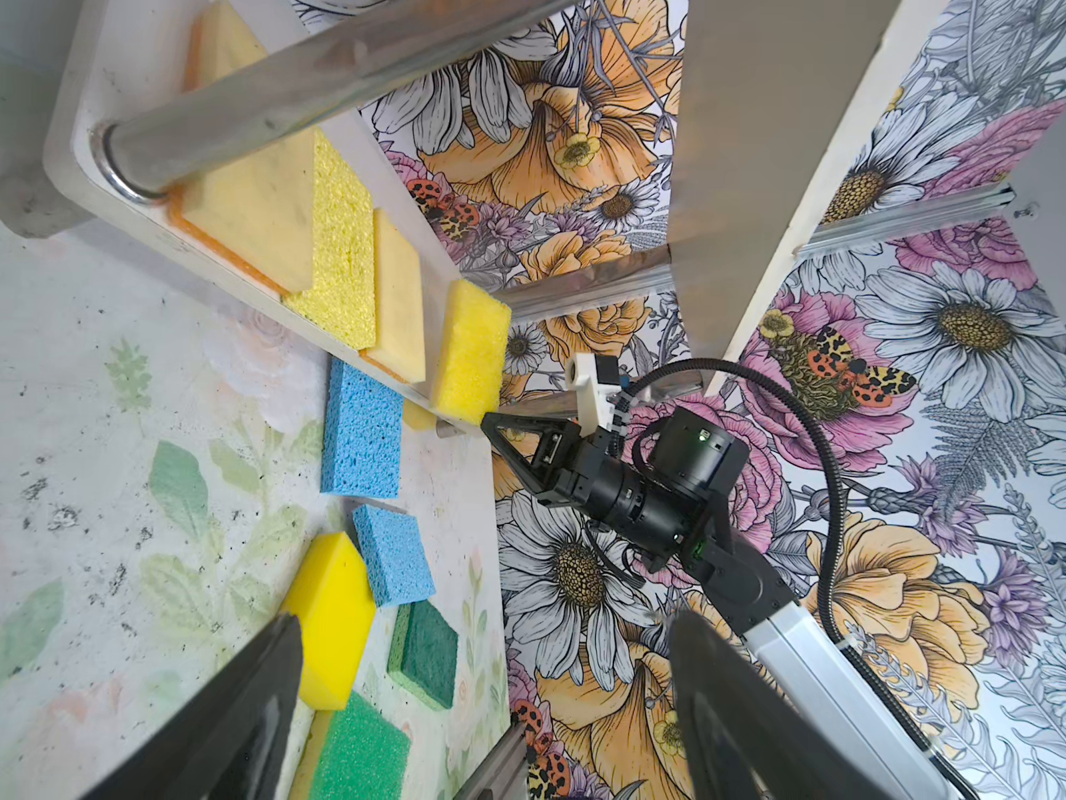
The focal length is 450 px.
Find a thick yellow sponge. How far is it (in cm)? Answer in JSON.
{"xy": [475, 326], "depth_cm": 44.3}
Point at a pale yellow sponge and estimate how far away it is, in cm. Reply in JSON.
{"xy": [395, 354], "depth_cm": 33.8}
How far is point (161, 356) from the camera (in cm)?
24.7
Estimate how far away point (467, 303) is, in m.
0.439
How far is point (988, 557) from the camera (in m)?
0.662
